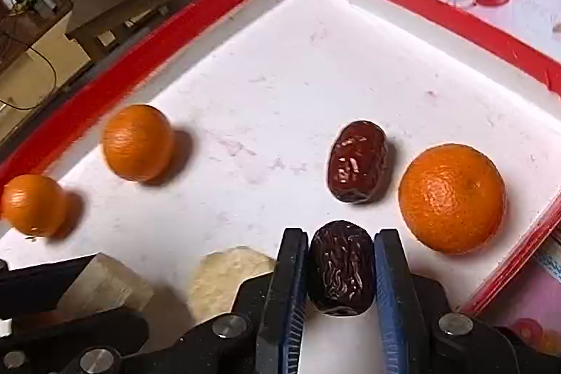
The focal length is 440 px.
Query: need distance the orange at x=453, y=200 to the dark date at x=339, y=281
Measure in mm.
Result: roughly 43 mm
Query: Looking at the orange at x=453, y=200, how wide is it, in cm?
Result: Just about 3.4 cm.
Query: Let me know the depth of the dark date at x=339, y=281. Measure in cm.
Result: About 11.3 cm from the camera.
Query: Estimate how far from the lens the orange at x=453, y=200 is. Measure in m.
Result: Approximately 0.130 m.
